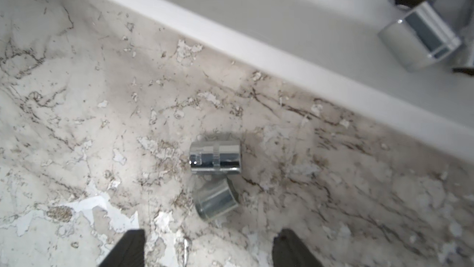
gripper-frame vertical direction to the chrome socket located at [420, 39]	up
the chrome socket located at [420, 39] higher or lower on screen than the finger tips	higher
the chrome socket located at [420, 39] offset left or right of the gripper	right 87 millimeters
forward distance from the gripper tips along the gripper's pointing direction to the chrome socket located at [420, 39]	37 millimeters
